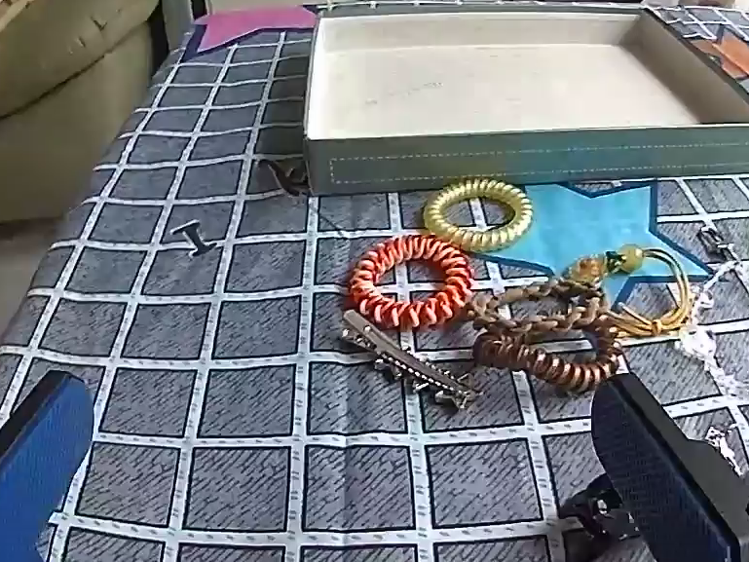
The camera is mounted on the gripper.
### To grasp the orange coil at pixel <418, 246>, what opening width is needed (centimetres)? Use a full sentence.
The orange coil at pixel <418, 246> measures 5.5 centimetres across.

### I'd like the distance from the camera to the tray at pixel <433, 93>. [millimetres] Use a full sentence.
The tray at pixel <433, 93> appears at a camera distance of 415 millimetres.

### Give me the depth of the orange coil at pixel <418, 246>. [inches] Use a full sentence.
The orange coil at pixel <418, 246> lies at roughly 11.1 inches from the camera.

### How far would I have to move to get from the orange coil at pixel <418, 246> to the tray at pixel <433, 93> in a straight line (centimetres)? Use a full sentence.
Going straight from the orange coil at pixel <418, 246> to the tray at pixel <433, 93> covers 16.7 centimetres.

